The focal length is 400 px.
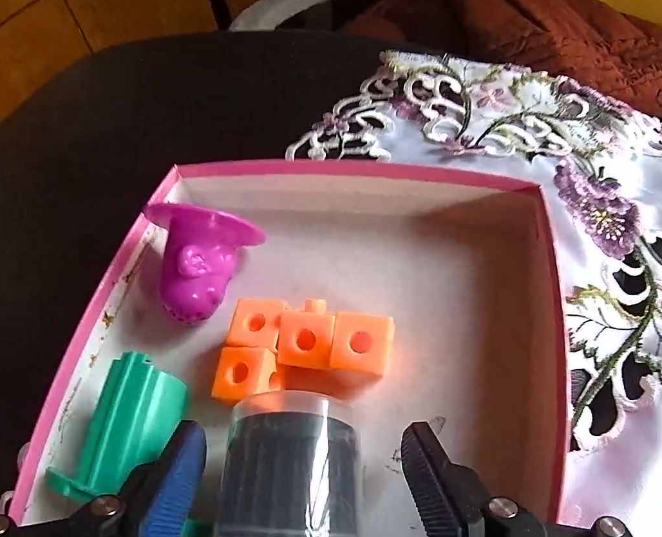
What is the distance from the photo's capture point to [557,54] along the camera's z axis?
363mm

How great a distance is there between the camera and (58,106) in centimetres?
41.8

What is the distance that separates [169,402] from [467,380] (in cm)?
11.0

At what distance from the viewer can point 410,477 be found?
0.330 feet

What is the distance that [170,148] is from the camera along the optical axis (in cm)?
27.0

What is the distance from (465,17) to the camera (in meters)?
0.452

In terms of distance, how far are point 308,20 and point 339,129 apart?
1.905 ft

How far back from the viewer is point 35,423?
152 millimetres

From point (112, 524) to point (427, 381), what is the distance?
11.6 centimetres

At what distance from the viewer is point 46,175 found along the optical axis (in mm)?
301

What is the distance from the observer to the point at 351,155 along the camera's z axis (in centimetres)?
22.5

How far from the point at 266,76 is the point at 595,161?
262 millimetres

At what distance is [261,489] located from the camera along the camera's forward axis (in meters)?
0.087

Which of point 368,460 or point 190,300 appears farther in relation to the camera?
point 190,300

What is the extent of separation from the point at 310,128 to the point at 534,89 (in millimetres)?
163

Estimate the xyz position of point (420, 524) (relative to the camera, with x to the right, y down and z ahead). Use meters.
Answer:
(0.032, 0.084, 0.110)

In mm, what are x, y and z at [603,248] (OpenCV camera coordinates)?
(141, -15, 170)

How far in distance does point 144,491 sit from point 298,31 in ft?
1.419

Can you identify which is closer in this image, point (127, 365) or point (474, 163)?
point (127, 365)

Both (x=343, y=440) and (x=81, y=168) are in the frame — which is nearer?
(x=343, y=440)

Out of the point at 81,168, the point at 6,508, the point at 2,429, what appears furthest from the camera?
the point at 81,168

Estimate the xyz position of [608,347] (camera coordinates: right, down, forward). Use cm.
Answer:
(12.5, 3.0, 14.3)

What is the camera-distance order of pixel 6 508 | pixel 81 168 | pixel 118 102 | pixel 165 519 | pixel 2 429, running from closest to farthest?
pixel 165 519, pixel 6 508, pixel 2 429, pixel 81 168, pixel 118 102
